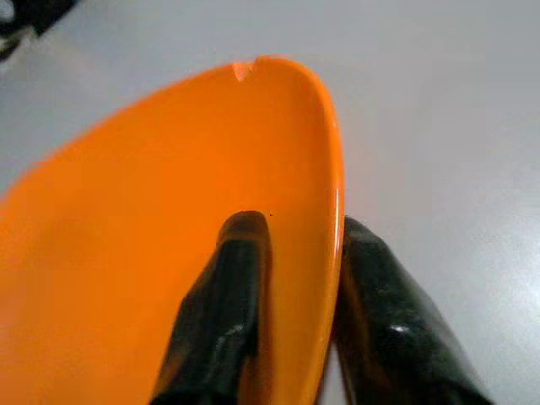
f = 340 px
point x=360, y=300 range from camera (centimeters) ... 6.4
camera-nearest of point x=425, y=182 and point x=360, y=289 ... point x=360, y=289
point x=240, y=324 z-depth (centimeters) ... 6.1
point x=486, y=264 distance from lens (centimeters) ... 8.0
camera range to point x=504, y=250 (centimeters) ... 8.0
point x=471, y=171 distance from viewpoint (centimeters) ... 9.2
straight-line distance point x=360, y=289 to point x=360, y=300 (centimeters) ... 0.2
